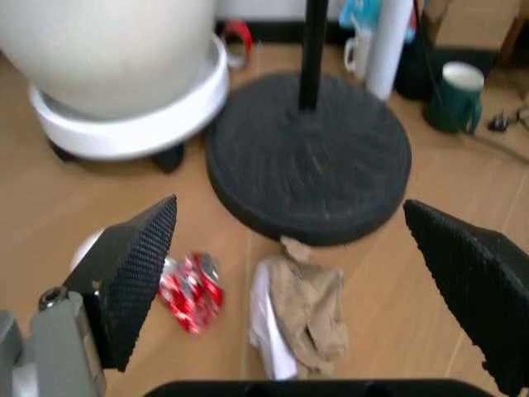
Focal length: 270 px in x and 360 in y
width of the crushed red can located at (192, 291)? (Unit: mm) ~79 millimeters
